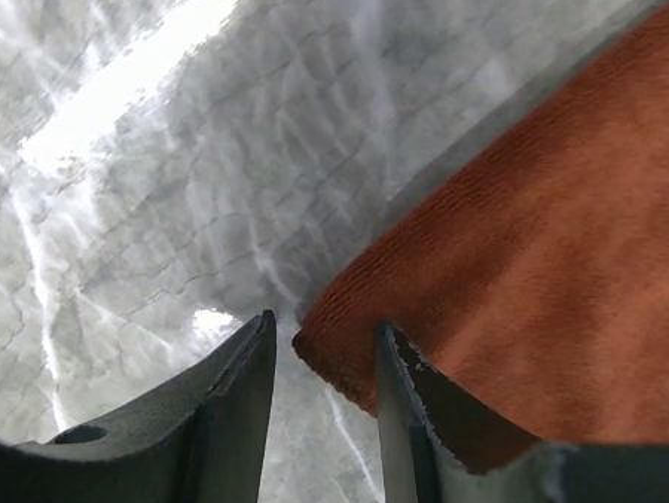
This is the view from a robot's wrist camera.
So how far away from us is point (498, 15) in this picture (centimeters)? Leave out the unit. 13
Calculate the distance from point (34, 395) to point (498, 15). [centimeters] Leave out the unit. 15
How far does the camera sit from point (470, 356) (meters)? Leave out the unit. 0.16
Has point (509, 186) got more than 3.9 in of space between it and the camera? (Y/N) Y
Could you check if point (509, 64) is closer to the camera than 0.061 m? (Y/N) N
